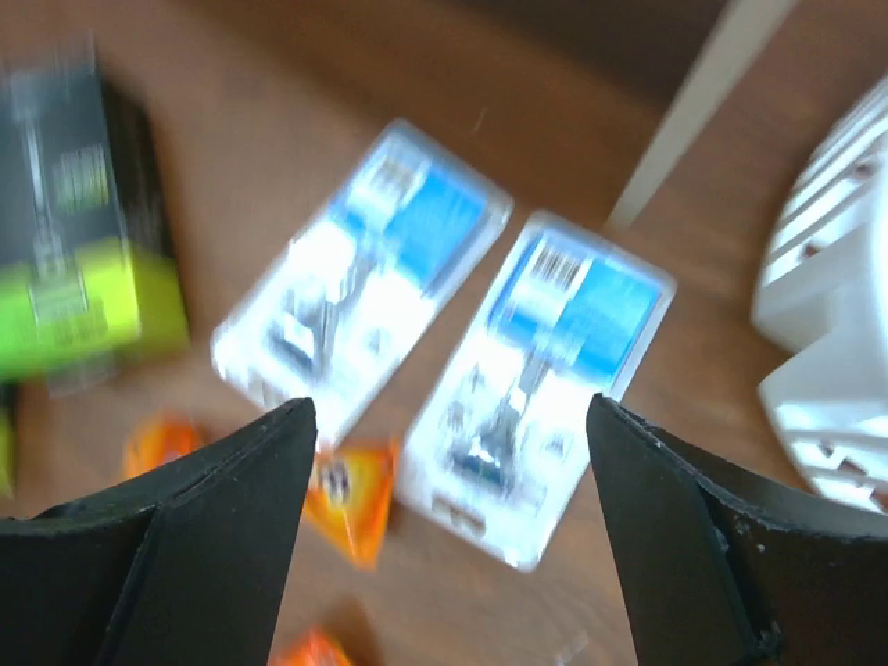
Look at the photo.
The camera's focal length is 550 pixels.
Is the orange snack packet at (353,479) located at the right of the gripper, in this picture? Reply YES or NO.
NO.
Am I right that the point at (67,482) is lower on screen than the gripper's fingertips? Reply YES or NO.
YES.
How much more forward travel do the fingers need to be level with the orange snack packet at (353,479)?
Approximately 5.5 centimeters.
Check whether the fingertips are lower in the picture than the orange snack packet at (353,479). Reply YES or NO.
NO.
